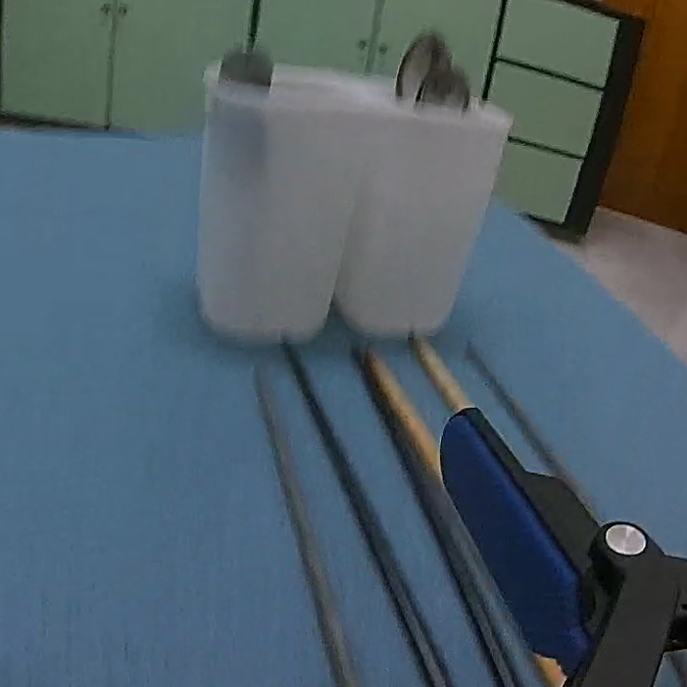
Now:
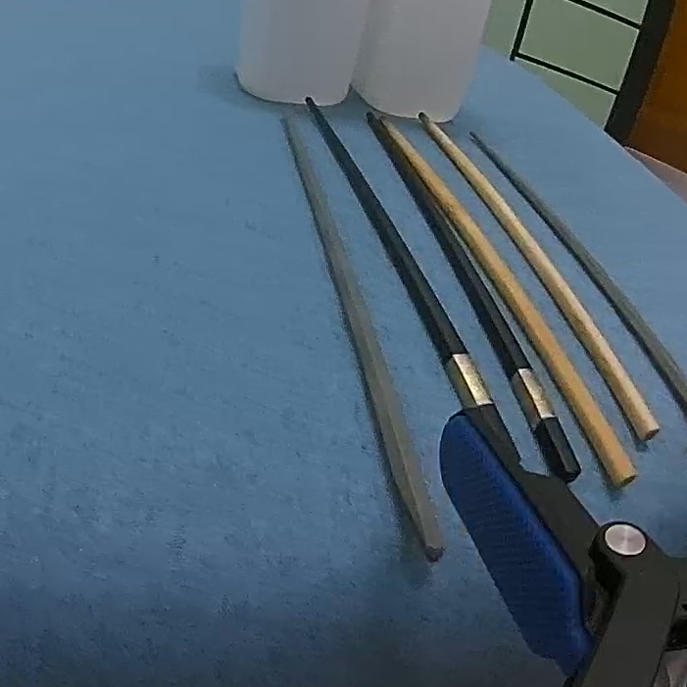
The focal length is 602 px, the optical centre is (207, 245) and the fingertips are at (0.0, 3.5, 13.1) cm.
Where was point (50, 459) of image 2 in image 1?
out of view
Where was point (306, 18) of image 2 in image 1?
[275, 252]
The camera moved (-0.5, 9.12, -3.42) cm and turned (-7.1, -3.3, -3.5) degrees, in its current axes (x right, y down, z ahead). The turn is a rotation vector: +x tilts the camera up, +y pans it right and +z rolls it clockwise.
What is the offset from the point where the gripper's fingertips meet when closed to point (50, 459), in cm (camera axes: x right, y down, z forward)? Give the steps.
Match in image 1: out of view, so can't triangulate
Depth by eye ≈ 13.2 cm
Right of the camera ≈ -3.7 cm
Down from the camera ≈ 5.0 cm
From the fingertips = (right, down, depth) - fingertips = (-3.7, 5.0, 13.2) - (0.0, 3.5, 13.1) = (-3.7, 1.5, 0.1) cm
Between the fingers? maybe
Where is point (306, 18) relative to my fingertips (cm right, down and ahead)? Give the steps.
Match in image 1: (275, 252)
Lens distortion: too large to triangulate
Depth by eye ≈ 30.1 cm
Right of the camera ≈ 5.3 cm
Down from the camera ≈ -12.1 cm
From the fingertips = (right, down, depth) - fingertips = (5.3, -12.1, 30.1) - (0.0, 3.5, 13.1) = (5.3, -15.6, 17.0) cm
Between the fingers? no
